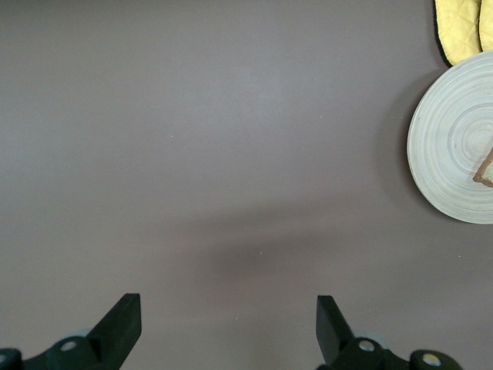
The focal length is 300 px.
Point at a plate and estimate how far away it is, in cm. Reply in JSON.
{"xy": [451, 130], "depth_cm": 52.2}
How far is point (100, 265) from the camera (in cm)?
59.3
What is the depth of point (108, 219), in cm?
57.7
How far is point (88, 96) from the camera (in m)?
0.543
